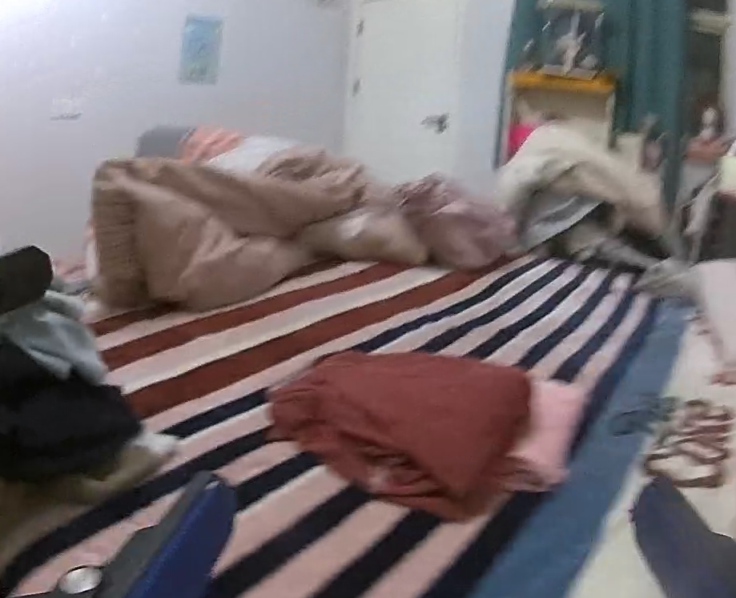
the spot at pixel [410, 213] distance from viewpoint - 46.8 in
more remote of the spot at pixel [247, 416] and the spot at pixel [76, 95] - The spot at pixel [76, 95]
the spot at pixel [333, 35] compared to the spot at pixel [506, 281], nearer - The spot at pixel [506, 281]
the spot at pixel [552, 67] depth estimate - 102.0 in
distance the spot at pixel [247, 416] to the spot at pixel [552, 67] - 111.4 in
